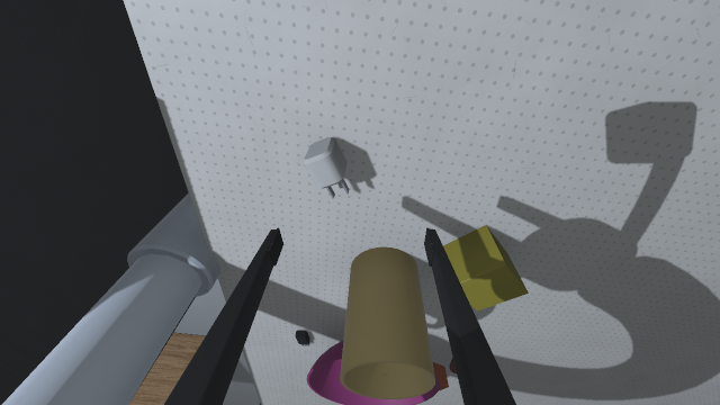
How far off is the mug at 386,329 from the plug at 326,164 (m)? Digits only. 0.135
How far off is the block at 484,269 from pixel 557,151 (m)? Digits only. 0.109
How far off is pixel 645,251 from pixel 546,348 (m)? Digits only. 0.203
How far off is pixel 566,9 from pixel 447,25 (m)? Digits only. 0.068
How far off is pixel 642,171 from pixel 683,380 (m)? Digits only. 0.473
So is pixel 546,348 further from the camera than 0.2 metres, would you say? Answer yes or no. yes
